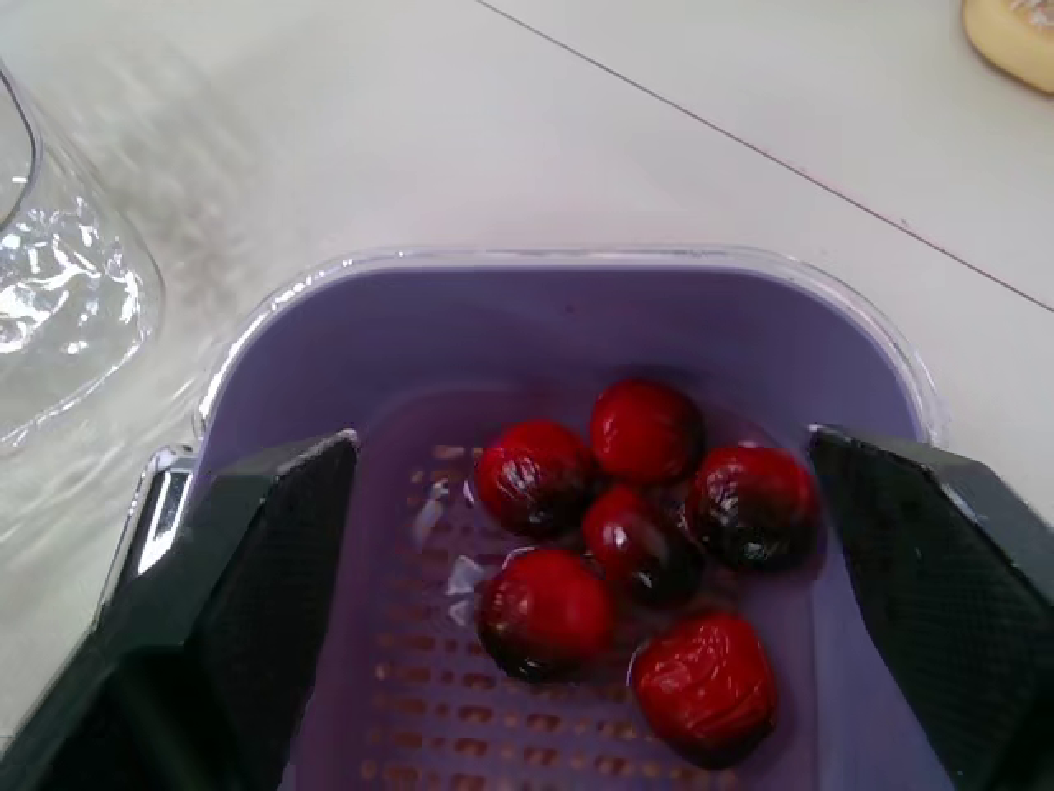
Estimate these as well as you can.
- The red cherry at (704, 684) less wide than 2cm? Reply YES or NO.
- NO.
